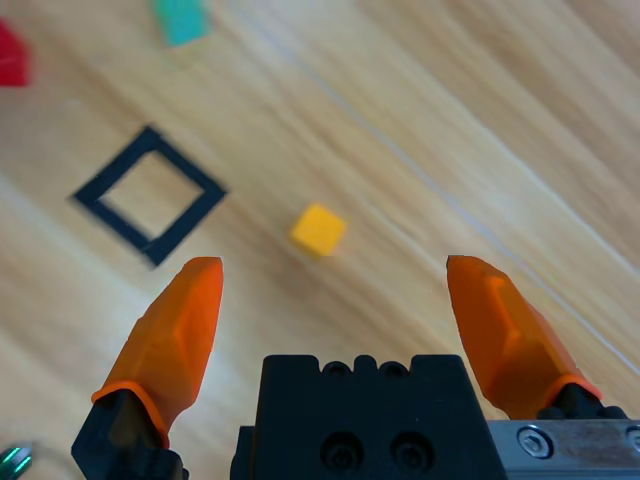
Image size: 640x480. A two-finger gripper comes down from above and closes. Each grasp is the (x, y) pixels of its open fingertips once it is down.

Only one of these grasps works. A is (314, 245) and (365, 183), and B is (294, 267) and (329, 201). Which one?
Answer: B

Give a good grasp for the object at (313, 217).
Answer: [[287, 217], [338, 252]]

